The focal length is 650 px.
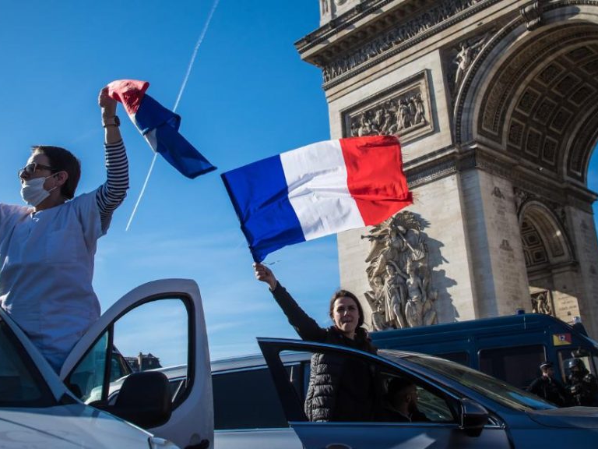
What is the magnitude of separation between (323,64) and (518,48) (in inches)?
225

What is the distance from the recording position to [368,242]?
16.2 metres

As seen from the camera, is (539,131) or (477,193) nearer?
(477,193)

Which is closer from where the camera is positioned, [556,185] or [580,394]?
[580,394]

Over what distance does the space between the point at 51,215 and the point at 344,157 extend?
3.34 m

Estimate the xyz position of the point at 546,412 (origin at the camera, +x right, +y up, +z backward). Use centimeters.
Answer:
(114, -87, -305)

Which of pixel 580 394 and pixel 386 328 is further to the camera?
pixel 386 328

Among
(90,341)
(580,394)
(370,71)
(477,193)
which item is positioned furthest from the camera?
(370,71)

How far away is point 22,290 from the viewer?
2330 mm

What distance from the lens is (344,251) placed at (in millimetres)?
16715

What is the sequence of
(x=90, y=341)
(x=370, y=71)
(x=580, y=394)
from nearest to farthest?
(x=90, y=341) < (x=580, y=394) < (x=370, y=71)

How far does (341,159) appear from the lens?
5.52 metres

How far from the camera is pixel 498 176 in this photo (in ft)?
52.2

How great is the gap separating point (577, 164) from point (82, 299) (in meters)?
19.4

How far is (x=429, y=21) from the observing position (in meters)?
16.8

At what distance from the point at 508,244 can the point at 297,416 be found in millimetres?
12790

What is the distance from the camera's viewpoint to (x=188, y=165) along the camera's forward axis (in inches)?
136

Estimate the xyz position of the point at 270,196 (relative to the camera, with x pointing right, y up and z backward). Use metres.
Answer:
(-0.24, 0.24, -5.36)

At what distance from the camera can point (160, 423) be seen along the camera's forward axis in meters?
1.99

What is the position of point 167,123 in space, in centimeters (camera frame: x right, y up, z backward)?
(-71, 54, -345)

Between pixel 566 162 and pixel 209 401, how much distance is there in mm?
18584

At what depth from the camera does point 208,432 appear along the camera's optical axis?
231 centimetres

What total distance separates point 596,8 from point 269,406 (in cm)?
1331
